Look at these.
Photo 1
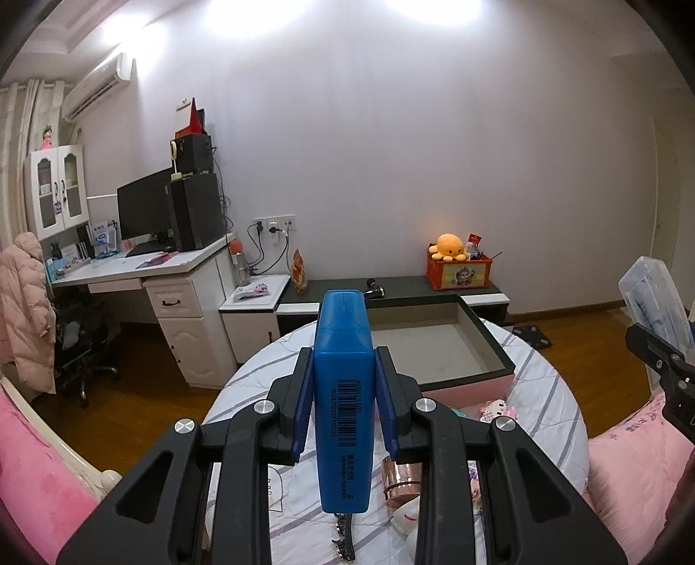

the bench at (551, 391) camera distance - 29.7 centimetres.
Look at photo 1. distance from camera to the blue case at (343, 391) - 9.8 centimetres.
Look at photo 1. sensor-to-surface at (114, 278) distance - 101.5 centimetres.
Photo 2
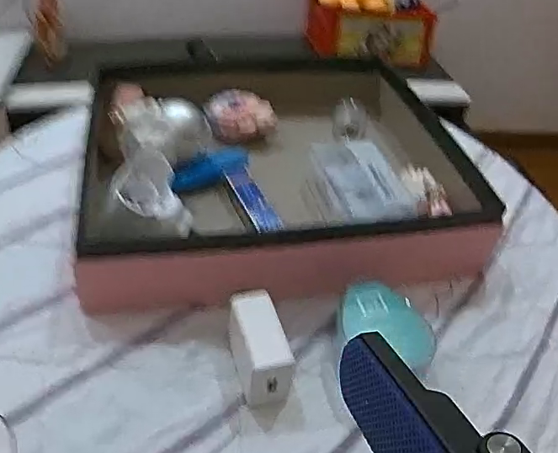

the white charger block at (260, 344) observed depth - 26.1 centimetres.
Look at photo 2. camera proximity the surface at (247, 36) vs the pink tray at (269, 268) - The pink tray at (269, 268).
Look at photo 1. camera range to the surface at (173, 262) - 104.8 centimetres.
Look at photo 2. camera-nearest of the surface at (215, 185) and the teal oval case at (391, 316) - The teal oval case at (391, 316).
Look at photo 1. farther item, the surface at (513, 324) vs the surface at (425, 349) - The surface at (513, 324).
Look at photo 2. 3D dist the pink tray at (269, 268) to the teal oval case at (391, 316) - 7.8 centimetres.
